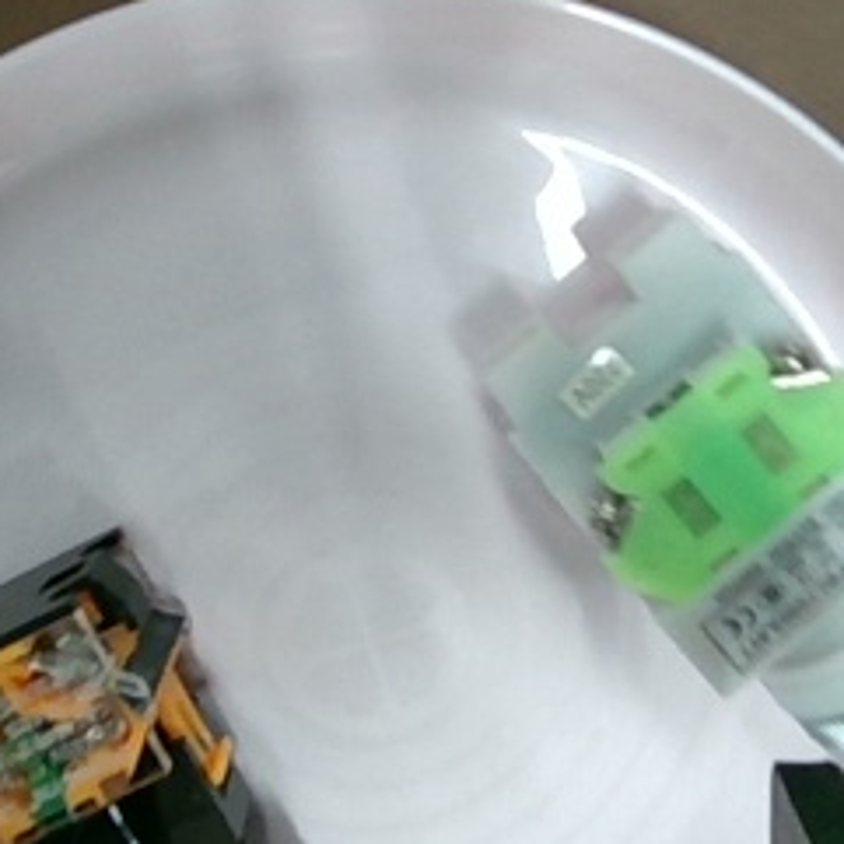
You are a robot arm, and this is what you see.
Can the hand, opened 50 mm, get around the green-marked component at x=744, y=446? yes
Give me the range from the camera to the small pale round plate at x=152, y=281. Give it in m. around 0.179 m
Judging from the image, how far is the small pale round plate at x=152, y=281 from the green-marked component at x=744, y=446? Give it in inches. around 3.1 in
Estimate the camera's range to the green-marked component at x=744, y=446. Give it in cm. around 16.0 cm
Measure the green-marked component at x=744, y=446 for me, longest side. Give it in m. around 0.034 m
